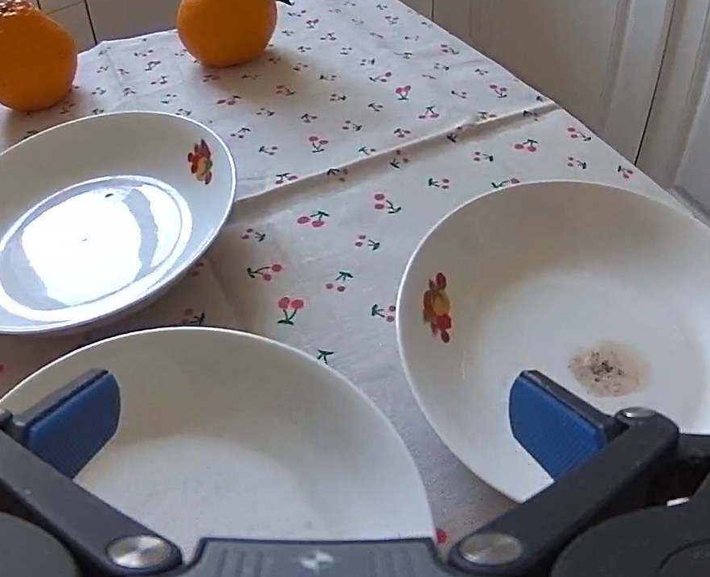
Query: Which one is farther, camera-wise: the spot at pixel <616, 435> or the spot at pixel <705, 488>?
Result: The spot at pixel <616, 435>
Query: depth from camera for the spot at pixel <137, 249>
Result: 31.2 cm
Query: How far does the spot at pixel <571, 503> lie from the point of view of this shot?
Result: 7.2 cm
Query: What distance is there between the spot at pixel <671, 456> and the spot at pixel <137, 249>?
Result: 28.7 cm
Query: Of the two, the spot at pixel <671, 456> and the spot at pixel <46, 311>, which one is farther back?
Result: The spot at pixel <46, 311>
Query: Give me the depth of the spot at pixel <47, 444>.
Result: 9.8 cm
